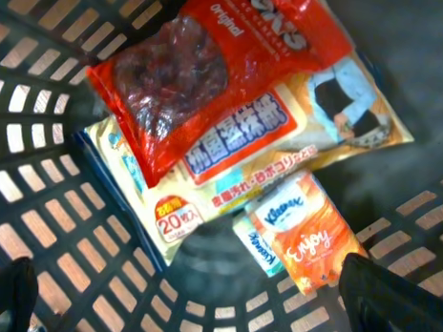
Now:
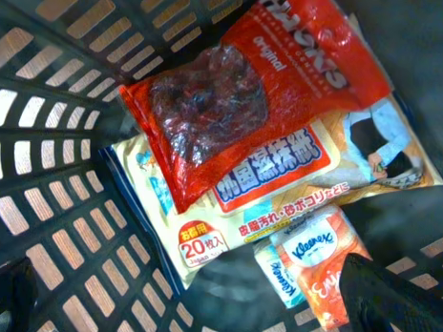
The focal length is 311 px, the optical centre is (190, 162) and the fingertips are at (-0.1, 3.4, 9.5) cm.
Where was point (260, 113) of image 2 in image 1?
[221, 80]
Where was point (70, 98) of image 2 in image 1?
[32, 81]
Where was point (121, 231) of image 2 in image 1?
[99, 212]
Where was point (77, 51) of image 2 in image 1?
[28, 29]
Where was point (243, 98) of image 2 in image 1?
[204, 67]
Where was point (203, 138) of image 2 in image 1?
[167, 111]
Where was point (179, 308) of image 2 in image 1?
[163, 284]
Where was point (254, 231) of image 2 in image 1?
[227, 201]
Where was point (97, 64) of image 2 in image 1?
[54, 43]
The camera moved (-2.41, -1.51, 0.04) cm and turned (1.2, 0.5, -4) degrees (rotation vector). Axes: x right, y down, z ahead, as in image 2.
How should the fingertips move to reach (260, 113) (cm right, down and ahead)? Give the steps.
Same point in image 1: (221, 80)
Lens distortion: small
Without the rotation = (221, 80) rotated by (-1.2, -0.5, 4) degrees = (223, 89)
Parallax in x = 223 - 260 = -37 px
Pixels from centre = 223 - 190 = 33 px
Depth = (focal length * move right - pixels from centre * move ahead) / parallax = (311 * (-2.41) - 33 * 0.04) / (-37) = (-749.51 - 1.32) / (-37) = -750.83 / (-37) = 20.3 cm
Right of the camera = (x - centre x) * depth / focal length = (260 - 190) * 20.3 / 311 = 4.6 cm
Down from the camera = (y - centre y) * depth / focal length = (113 - 162) * 20.3 / 311 = -3.2 cm
Offset = (right, down, depth) - fingertips = (4.6, -3.2, 20.3) - (-0.1, 3.4, 9.5) = (4.7, -6.6, 10.8) cm
Between the fingers? no
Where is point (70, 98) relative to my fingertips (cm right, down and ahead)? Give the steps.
Same point in image 1: (32, 81)
Lens distortion: small
Without the rotation = (32, 81) rotated by (-1.2, -0.5, 4) degrees = (35, 77)
Parallax in x = 35 - 70 = -35 px
Pixels from centre = 35 - 190 = -155 px
Depth = (focal length * move right - pixels from centre * move ahead) / parallax = (311 * (-2.41) - (-155) * 0.04) / (-35) = (-749.51 - (-6.2)) / (-35) = -743.31 / (-35) = 21.2 cm
Right of the camera = (x - centre x) * depth / focal length = (70 - 190) * 21.2 / 311 = -8.2 cm
Down from the camera = (y - centre y) * depth / focal length = (98 - 162) * 21.2 / 311 = -4.4 cm
Offset = (right, down, depth) - fingertips = (-8.2, -4.4, 21.2) - (-0.1, 3.4, 9.5) = (-8.1, -7.8, 11.7) cm
Between the fingers? no
